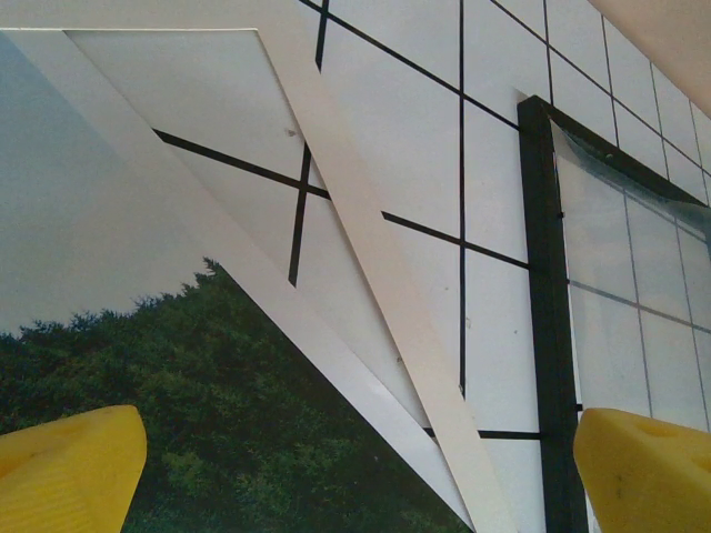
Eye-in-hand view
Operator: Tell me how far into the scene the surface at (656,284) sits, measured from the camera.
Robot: roughly 37.2 cm
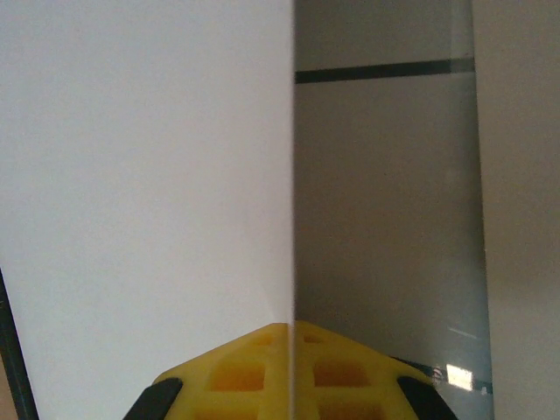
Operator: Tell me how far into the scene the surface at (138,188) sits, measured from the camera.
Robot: roughly 16.6 cm
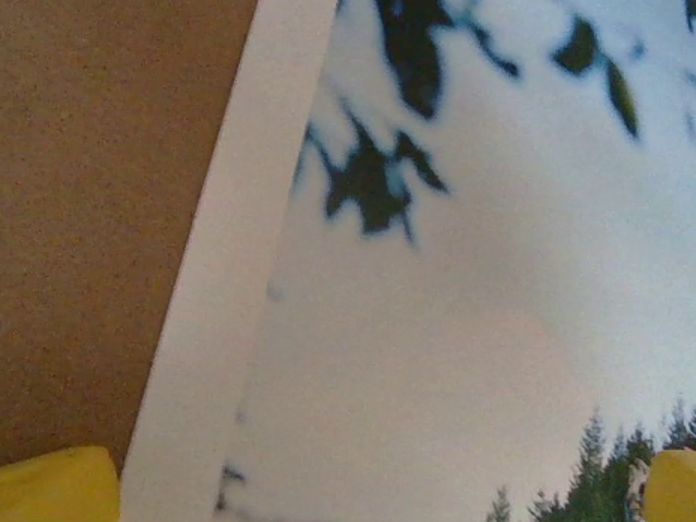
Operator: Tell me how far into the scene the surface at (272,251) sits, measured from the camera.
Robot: roughly 11.6 cm
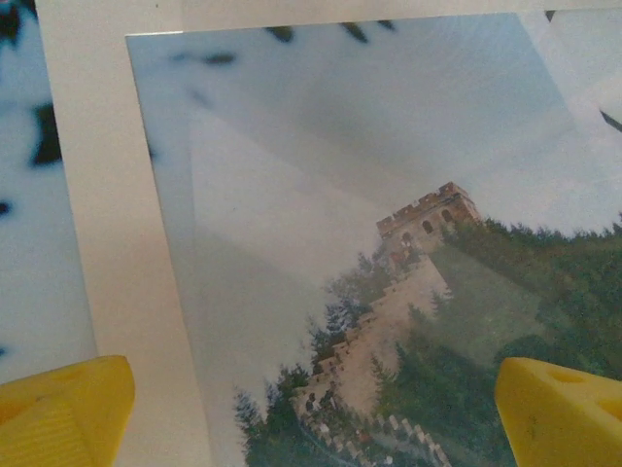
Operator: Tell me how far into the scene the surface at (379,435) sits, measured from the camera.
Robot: roughly 12.7 cm
